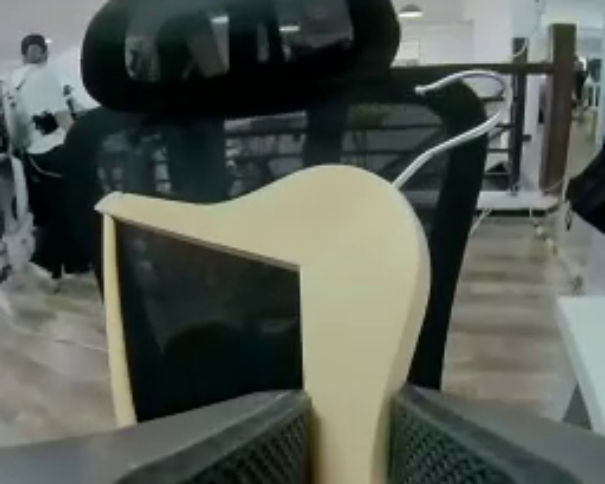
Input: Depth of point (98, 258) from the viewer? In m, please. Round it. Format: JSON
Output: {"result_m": 0.46}
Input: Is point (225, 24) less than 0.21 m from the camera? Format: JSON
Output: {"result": false}
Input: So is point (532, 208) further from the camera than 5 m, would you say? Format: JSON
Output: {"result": false}
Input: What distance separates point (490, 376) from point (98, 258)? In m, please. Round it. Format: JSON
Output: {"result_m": 1.18}
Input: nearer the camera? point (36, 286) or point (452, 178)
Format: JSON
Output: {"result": "point (452, 178)"}
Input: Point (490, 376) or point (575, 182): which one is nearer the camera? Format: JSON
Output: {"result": "point (575, 182)"}
